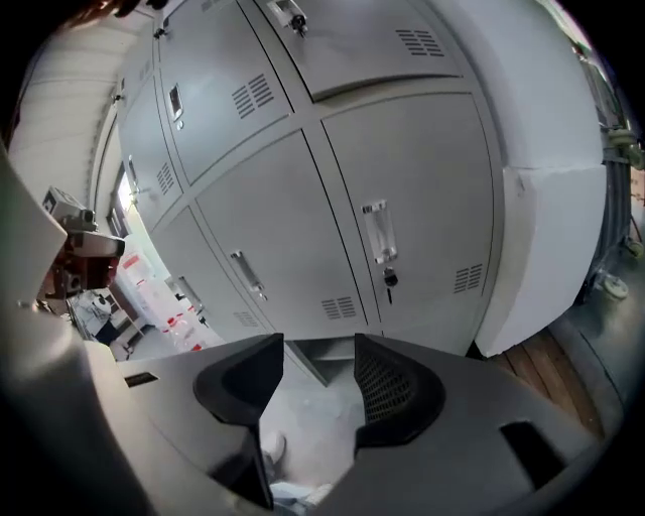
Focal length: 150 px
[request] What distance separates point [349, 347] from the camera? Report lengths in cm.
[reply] 55.1 cm.
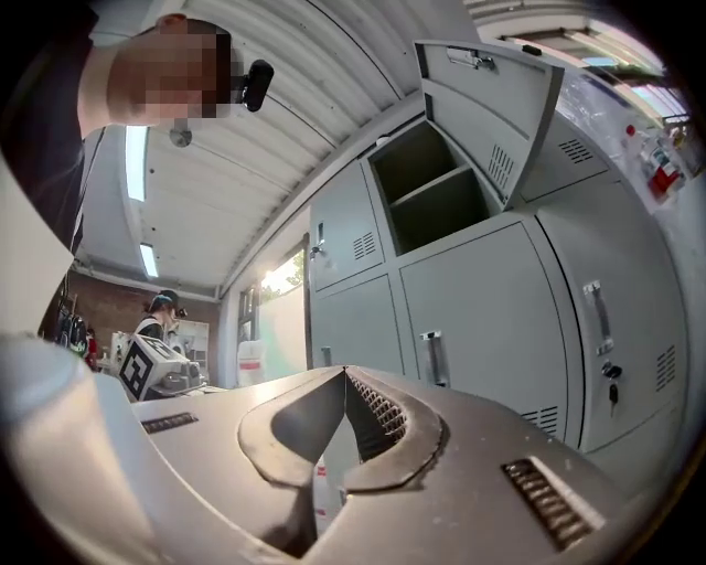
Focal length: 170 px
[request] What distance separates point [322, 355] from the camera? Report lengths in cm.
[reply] 46.9 cm.
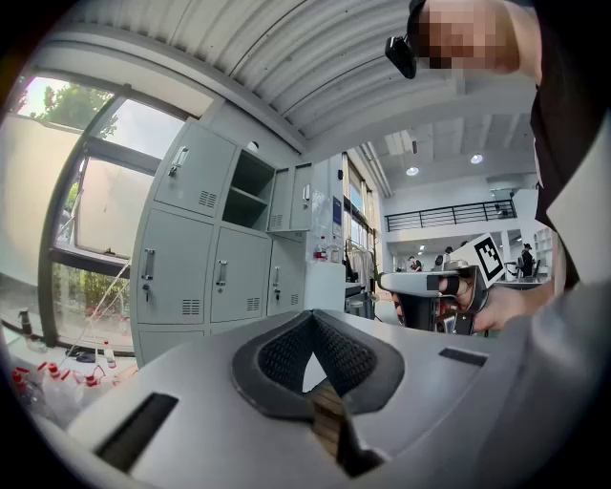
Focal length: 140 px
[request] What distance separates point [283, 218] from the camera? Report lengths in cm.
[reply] 76.5 cm.
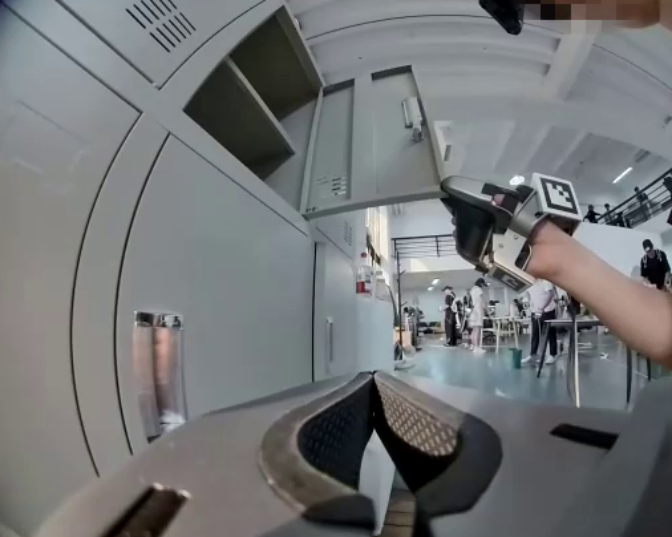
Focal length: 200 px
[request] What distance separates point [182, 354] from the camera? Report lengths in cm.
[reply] 14.6 cm.
